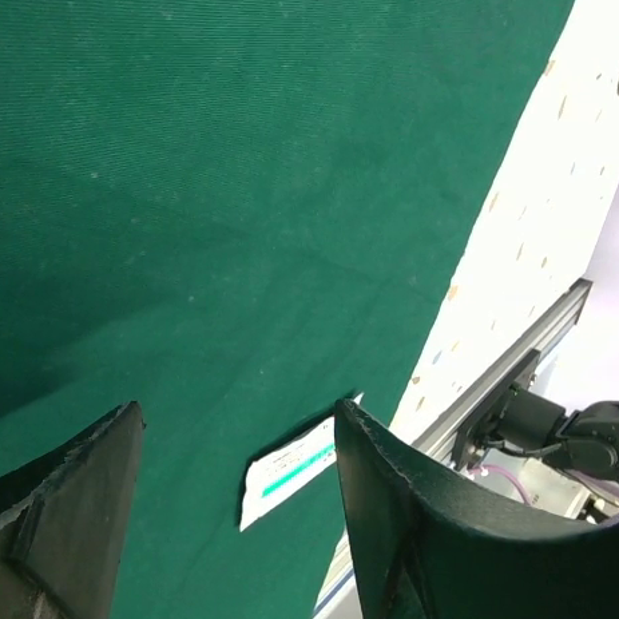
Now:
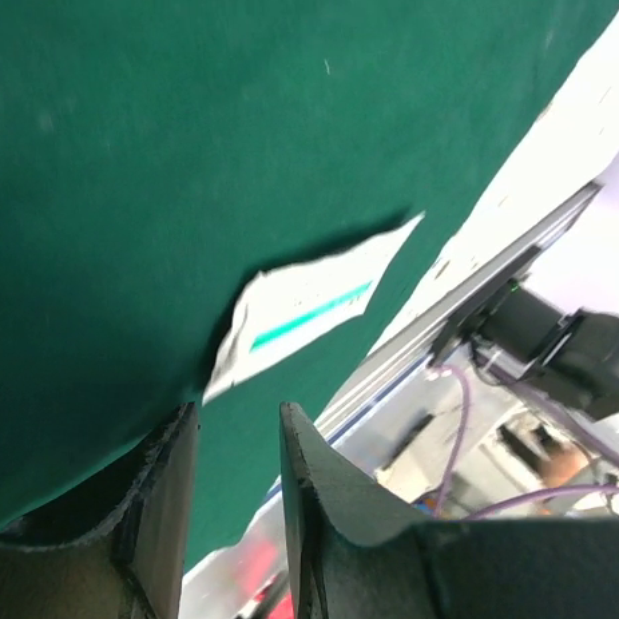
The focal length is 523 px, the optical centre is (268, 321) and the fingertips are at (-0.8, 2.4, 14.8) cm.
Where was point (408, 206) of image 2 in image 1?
[353, 389]
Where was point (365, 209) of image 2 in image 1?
[316, 404]
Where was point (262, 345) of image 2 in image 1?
[269, 493]
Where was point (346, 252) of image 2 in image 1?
[309, 431]
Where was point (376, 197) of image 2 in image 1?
[322, 397]
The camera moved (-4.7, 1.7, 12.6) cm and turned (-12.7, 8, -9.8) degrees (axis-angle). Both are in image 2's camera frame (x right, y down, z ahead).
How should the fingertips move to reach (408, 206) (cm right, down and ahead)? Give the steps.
Same point in image 1: (353, 389)
Lens distortion: small
Corrected for the turn = (353, 389) rotated by (12.7, -8, 9.8) degrees = (276, 280)
Parallax in x = 276 - 408 = -132 px
Pixels from centre = 276 - 268 = 8 px
Depth = (focal length × move right - pixels from centre × move ahead) / parallax = (523 × (-4.7) - 8 × 12.6) / (-132) = (-2458.1 - 100.8) / (-132) = -2558.9 / (-132) = 19.4 cm
Right of the camera = (x - centre x) × depth / focal length = (408 - 268) × 19.4 / 523 = 5.2 cm
Down from the camera = (y - centre y) × depth / focal length = (206 - 321) × 19.4 / 523 = -4.3 cm
Offset = (right, down, depth) - fingertips = (5.2, -4.3, 19.4) - (-0.8, 2.4, 14.8) = (6.0, -6.7, 4.6) cm
Is that point where the fingertips would close? no
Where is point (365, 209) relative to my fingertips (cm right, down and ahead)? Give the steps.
Same point in image 1: (316, 404)
Lens distortion: small
Corrected for the turn = (316, 404) rotated by (12.7, -8, 9.8) degrees = (238, 288)
Parallax in x = 238 - 365 = -127 px
Pixels from centre = 238 - 268 = -30 px
Depth = (focal length × move right - pixels from centre × move ahead) / parallax = (523 × (-4.7) - (-30) × 12.6) / (-127) = (-2458.1 - (-378)) / (-127) = -2080.1 / (-127) = 16.4 cm
Right of the camera = (x - centre x) × depth / focal length = (365 - 268) × 16.4 / 523 = 3.0 cm
Down from the camera = (y - centre y) × depth / focal length = (209 - 321) × 16.4 / 523 = -3.5 cm
Offset = (right, down, depth) - fingertips = (3.0, -3.5, 16.4) - (-0.8, 2.4, 14.8) = (3.8, -5.9, 1.6) cm
Is that point where the fingertips would close? no
